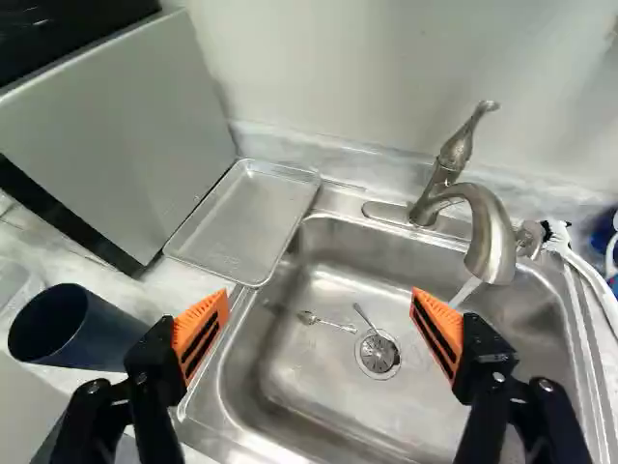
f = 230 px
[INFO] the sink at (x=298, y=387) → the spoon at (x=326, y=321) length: 16 cm.
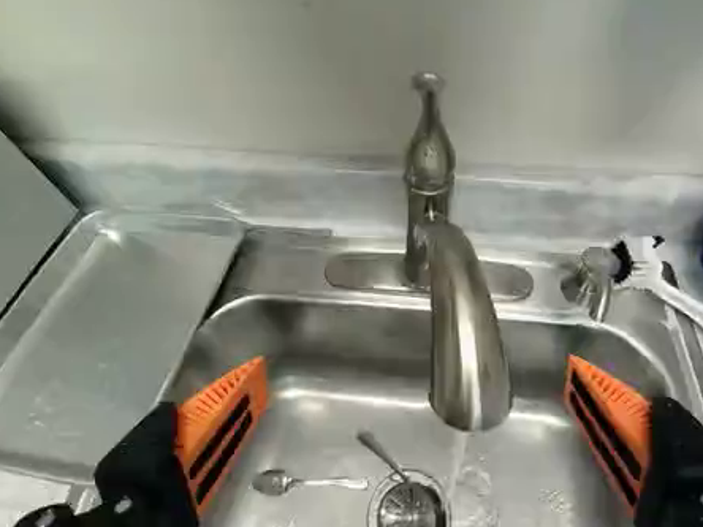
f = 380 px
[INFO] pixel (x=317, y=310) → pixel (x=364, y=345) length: 9 cm.
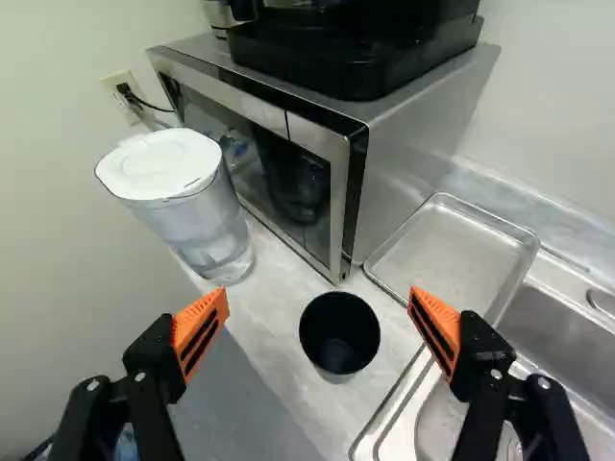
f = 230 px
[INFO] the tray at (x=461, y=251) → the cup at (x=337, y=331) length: 33 cm.
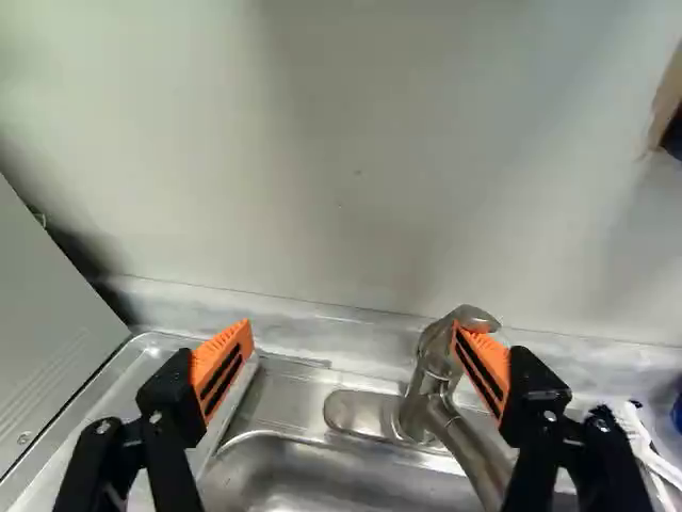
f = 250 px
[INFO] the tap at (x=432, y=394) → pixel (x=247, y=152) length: 31 cm.
